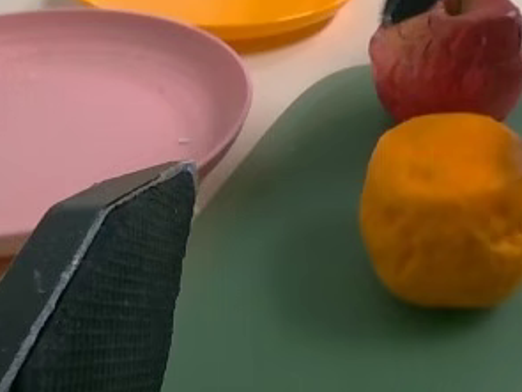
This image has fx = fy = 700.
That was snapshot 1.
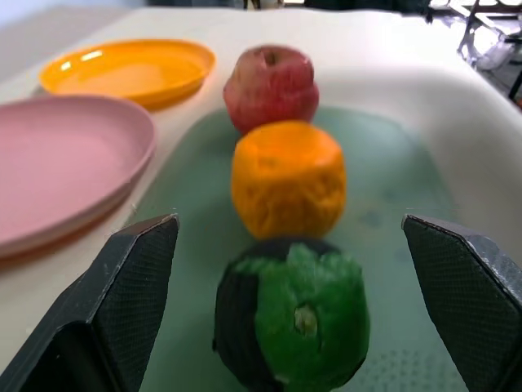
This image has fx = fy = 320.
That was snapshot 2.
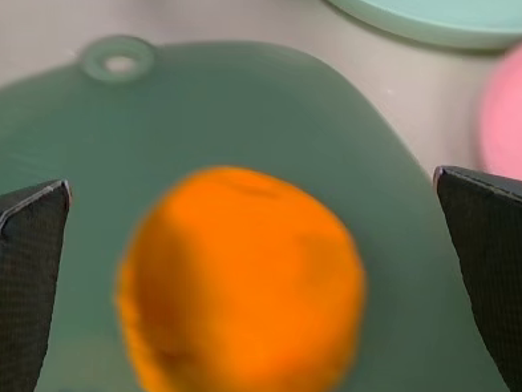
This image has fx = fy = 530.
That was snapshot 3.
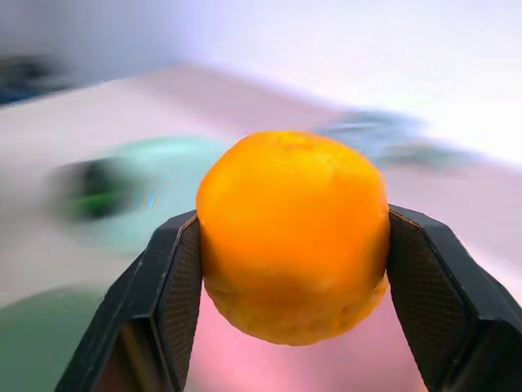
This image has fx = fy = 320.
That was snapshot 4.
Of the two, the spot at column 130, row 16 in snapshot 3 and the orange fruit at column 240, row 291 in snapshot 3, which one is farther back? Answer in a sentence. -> Checking the spot at column 130, row 16 in snapshot 3 against the orange fruit at column 240, row 291 in snapshot 3, the farther from the camera turns out to be the spot at column 130, row 16 in snapshot 3.
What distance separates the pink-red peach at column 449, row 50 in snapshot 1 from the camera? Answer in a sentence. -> The pink-red peach at column 449, row 50 in snapshot 1 sits 0.287 m from the camera.
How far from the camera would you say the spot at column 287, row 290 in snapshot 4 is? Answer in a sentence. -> The spot at column 287, row 290 in snapshot 4 lies at roughly 0.079 m from the camera.
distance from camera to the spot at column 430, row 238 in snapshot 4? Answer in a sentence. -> From the lens, the spot at column 430, row 238 in snapshot 4 is about 0.071 m away.
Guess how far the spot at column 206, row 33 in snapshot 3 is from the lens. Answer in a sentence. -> Looking through the camera, the spot at column 206, row 33 in snapshot 3 is about 0.277 m away.
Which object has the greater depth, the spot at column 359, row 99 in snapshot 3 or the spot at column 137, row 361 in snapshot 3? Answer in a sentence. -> From the camera's viewpoint, the farther of the spot at column 359, row 99 in snapshot 3 and the spot at column 137, row 361 in snapshot 3 is the spot at column 359, row 99 in snapshot 3.
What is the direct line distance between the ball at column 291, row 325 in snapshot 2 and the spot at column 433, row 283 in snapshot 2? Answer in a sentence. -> The 3D distance between the ball at column 291, row 325 in snapshot 2 and the spot at column 433, row 283 in snapshot 2 comes to 0.041 m.
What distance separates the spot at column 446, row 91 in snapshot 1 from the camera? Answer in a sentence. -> The spot at column 446, row 91 in snapshot 1 has a depth from the camera of 0.295 m.
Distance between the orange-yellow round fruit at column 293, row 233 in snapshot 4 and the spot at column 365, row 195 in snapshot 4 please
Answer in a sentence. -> Between the orange-yellow round fruit at column 293, row 233 in snapshot 4 and the spot at column 365, row 195 in snapshot 4, the distance is 0.021 m.
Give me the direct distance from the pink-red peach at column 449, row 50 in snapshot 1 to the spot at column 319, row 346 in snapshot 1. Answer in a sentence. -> The actual distance between the pink-red peach at column 449, row 50 in snapshot 1 and the spot at column 319, row 346 in snapshot 1 is close to 0.136 m.
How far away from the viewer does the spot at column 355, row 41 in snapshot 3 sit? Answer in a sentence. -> Seen from the camera, the spot at column 355, row 41 in snapshot 3 lies at a depth of 0.284 m.
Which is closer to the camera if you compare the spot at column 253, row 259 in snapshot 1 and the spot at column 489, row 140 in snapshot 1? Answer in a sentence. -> Comparing the spot at column 253, row 259 in snapshot 1 with the spot at column 489, row 140 in snapshot 1, the nearer to the camera is the spot at column 489, row 140 in snapshot 1.
